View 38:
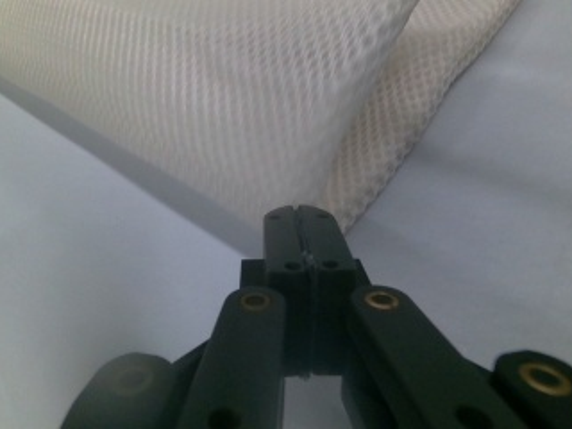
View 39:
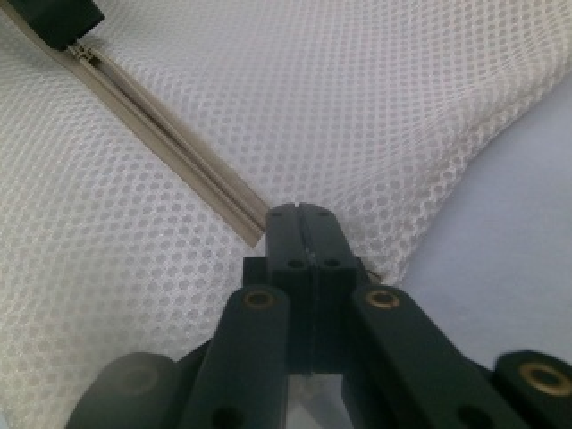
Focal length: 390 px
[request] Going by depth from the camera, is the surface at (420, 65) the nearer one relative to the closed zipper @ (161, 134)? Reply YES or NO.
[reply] NO
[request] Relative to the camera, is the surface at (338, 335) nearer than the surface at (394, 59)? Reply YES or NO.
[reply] YES
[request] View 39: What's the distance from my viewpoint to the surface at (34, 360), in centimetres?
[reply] 8.2 cm
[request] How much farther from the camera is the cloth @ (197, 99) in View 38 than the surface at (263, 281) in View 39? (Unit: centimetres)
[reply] 4.5 cm
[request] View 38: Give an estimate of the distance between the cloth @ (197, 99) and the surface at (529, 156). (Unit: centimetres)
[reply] 11.2 cm
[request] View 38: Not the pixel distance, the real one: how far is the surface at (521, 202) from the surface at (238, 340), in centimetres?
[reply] 10.7 cm
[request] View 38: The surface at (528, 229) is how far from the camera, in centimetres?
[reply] 12.1 cm
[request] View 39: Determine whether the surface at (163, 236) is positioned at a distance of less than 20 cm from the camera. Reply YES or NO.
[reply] YES
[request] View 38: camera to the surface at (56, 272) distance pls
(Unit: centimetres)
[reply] 14.8 cm
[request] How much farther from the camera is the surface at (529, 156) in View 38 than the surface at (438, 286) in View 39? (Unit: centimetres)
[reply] 2.3 cm
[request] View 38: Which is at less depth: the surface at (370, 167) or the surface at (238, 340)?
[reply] the surface at (238, 340)
